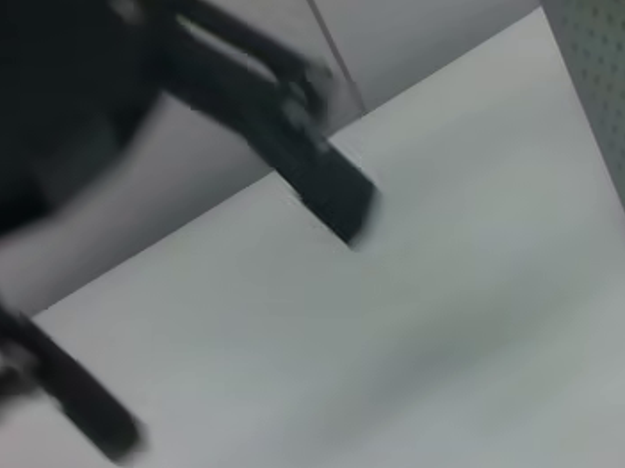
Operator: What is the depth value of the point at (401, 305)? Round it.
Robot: about 51 centimetres
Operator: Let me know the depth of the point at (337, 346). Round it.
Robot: about 50 centimetres
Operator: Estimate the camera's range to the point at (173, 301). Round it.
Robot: about 62 centimetres
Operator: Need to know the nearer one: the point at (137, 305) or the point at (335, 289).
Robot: the point at (335, 289)
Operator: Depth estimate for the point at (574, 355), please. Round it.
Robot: about 42 centimetres
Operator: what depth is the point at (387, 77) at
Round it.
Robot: about 73 centimetres
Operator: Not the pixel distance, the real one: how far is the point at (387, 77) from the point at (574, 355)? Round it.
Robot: about 36 centimetres
